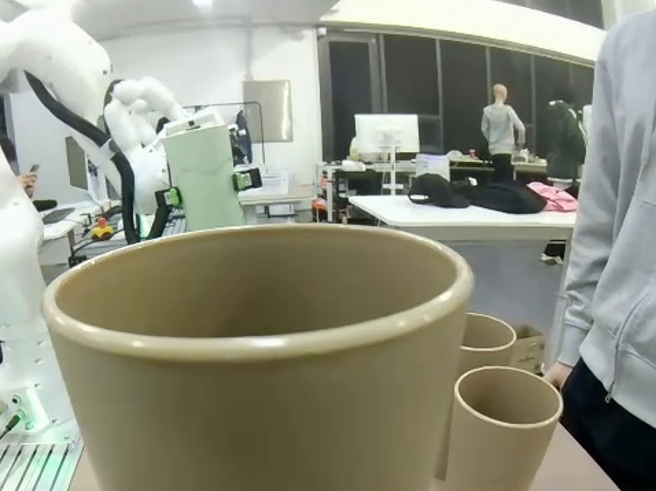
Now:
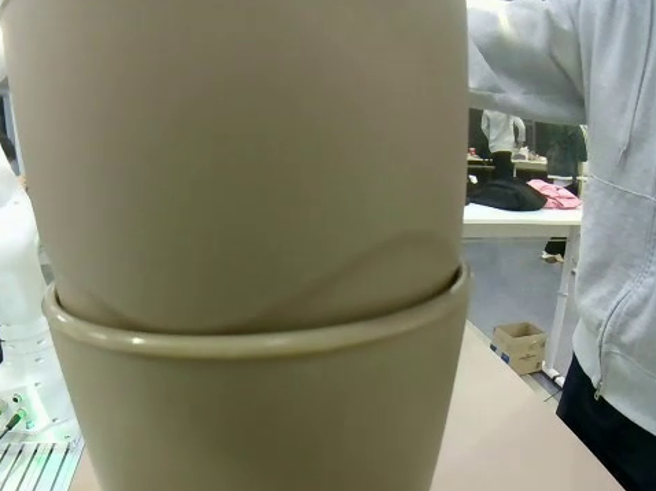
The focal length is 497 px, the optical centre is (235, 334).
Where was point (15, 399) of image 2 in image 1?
[15, 400]
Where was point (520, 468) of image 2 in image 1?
hidden
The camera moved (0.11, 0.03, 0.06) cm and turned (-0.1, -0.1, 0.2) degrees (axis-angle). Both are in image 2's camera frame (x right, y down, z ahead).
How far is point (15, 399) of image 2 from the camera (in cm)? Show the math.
Match in image 1: (15, 400)
Lens distortion: too large to triangulate
Estimated depth ≈ 82.9 cm
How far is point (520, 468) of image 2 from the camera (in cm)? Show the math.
Match in image 1: hidden, so can't triangulate
Estimated depth ≈ 47.1 cm
